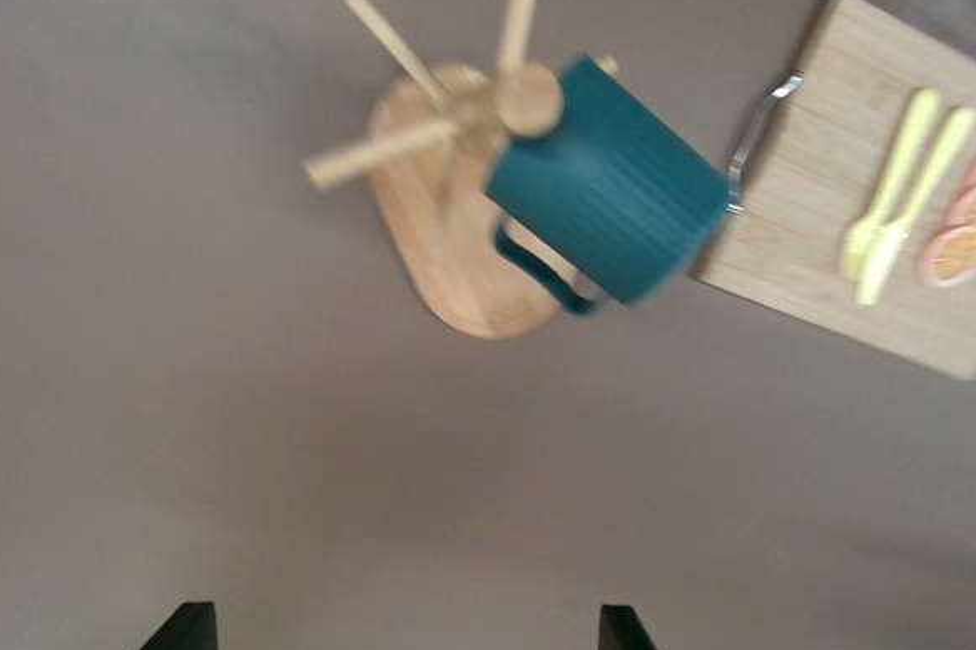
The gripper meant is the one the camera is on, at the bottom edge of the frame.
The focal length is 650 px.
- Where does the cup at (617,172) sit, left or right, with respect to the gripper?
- Right.
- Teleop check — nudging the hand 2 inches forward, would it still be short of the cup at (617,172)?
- Yep.
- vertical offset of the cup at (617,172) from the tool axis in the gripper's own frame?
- Up 5.8 inches.
